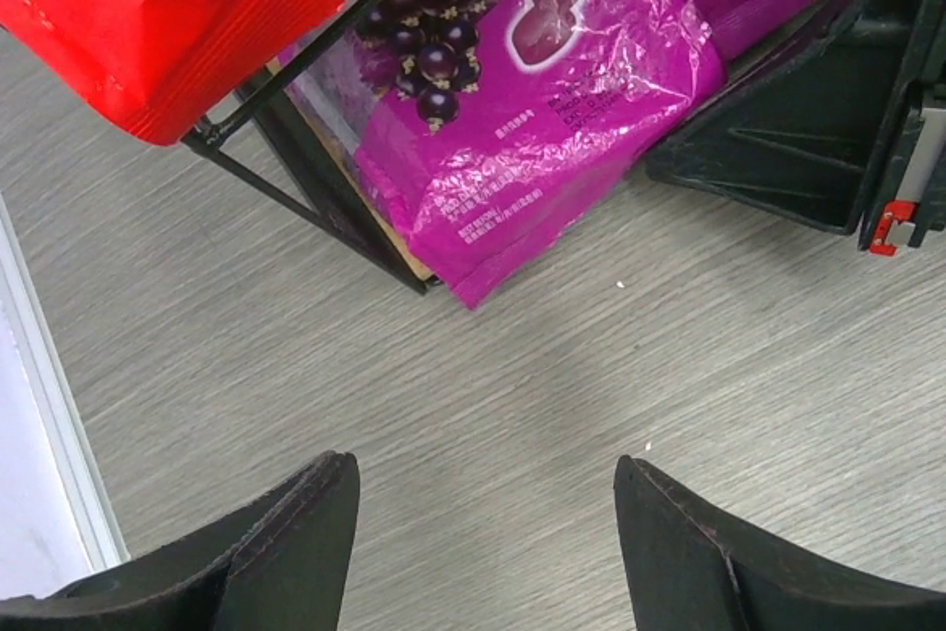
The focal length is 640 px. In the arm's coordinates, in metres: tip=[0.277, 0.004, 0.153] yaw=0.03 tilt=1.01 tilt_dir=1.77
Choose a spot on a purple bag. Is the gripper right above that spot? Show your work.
Purple bag: pixel (485, 121)
Where the gripper would land: (569, 465)
Error right in the image ≈ -0.016 m
Error up in the image ≈ 0.121 m
Image right, in the arm's axes = (cos(yaw), sin(yaw)) = (cos(0.03), sin(0.03)) = (1.000, 0.030)
Image up, in the arm's axes = (-sin(yaw), cos(yaw)) = (-0.030, 1.000)
Move = error right × image right + error up × image up = -0.016 × (1.000, 0.030) + 0.121 × (-0.030, 1.000) = (-0.020, 0.121) m
Target = tip + move = (0.277, 0.004) + (-0.020, 0.121) = (0.257, 0.125) m
Distance to move = √((-0.020)² + 0.121²) = 0.123 m
Lined up (within 0.02 m)? 0.123 ≥ 0.02, so no
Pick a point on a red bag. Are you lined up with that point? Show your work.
Red bag: pixel (150, 63)
Where the gripper would land: (569, 465)
Error right in the image ≈ -0.043 m
Error up in the image ≈ 0.070 m
Image right, in the arm's axes = (cos(yaw), sin(yaw)) = (cos(0.03), sin(0.03)) = (1.000, 0.030)
Image up, in the arm's axes = (-sin(yaw), cos(yaw)) = (-0.030, 1.000)
Move = error right × image right + error up × image up = -0.043 × (1.000, 0.030) + 0.070 × (-0.030, 1.000) = (-0.045, 0.069) m
Target = tip + move = (0.277, 0.004) + (-0.045, 0.069) = (0.232, 0.073) m
Distance to move = √((-0.045)² + 0.069²) = 0.082 m
Lined up (within 0.02 m)? 0.082 ≥ 0.02, so no
